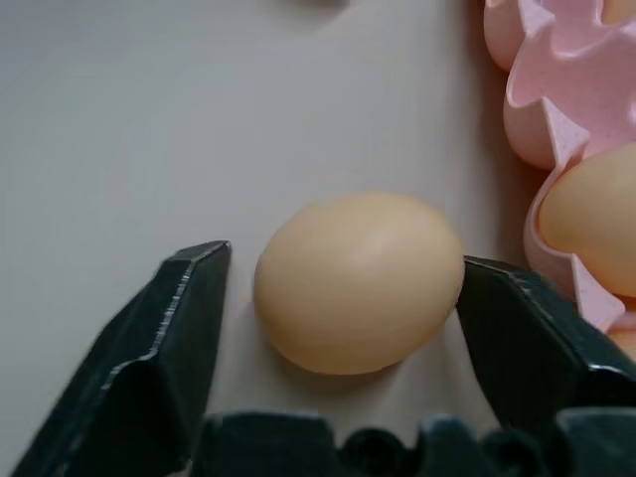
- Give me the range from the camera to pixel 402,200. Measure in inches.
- 3.3 in.
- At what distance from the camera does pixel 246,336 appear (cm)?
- 9.8 cm.
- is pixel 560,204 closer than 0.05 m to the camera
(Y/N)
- N.
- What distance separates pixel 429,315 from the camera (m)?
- 0.078 m.
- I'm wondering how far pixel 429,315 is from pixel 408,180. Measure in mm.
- 60 mm.
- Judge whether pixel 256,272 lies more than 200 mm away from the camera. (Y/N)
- N.
